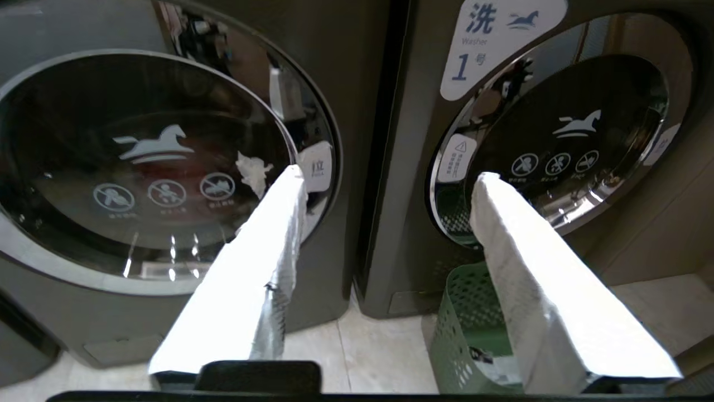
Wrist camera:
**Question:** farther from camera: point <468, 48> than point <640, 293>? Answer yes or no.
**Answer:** No.

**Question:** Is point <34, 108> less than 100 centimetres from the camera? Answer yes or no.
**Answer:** Yes.

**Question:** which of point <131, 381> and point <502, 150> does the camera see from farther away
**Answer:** point <131, 381>

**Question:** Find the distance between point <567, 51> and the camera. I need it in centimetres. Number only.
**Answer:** 52.3

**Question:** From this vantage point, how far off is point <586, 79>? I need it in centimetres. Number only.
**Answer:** 57.8

